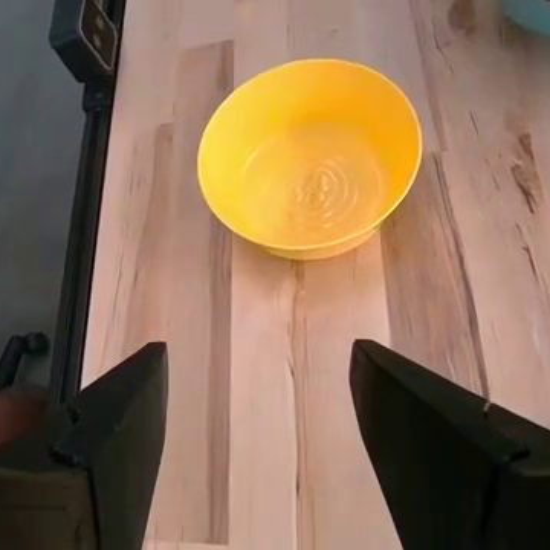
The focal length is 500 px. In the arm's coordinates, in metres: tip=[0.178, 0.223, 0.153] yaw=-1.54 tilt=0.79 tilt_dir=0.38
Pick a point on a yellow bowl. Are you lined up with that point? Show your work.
Yellow bowl: pixel (309, 153)
Going straight down, the gripper lands at: (343, 424)
Error right in the picture ~ -0.005 m
Error up in the picture ~ 0.164 m
Picture right, in the arm's axes = (cos(yaw), sin(yaw)) = (cos(-1.54), sin(-1.54)) = (0.031, -1.000)
Picture up, in the arm's axes = (-sin(yaw), cos(yaw)) = (1.000, 0.031)
Move = error right * picture right + error up * picture up = -0.005 * (0.031, -1.000) + 0.164 * (1.000, 0.031) = (0.164, 0.010) m
Target = tip + move = (0.178, 0.223) + (0.164, 0.010) = (0.342, 0.233) m
Length of the move = sqrt(0.164**2 + 0.010**2) = 0.164 m
Lined up (within 0.02 m)? 0.164 >= 0.02, so no
